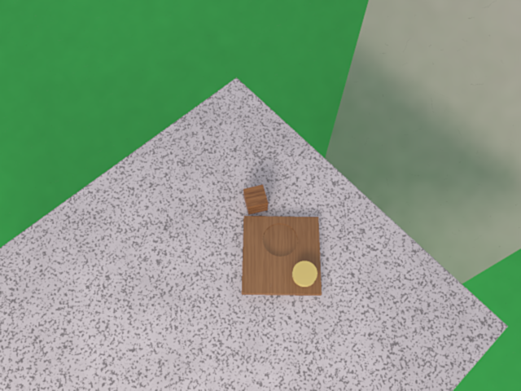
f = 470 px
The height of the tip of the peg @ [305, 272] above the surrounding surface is 11 millimeters.
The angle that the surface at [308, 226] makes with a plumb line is 90 degrees.
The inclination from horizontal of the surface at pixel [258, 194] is 0 degrees.
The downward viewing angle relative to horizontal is 66 degrees.
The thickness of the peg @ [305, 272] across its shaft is 32 millimeters.
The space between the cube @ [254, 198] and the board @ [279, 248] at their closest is 5 millimeters.
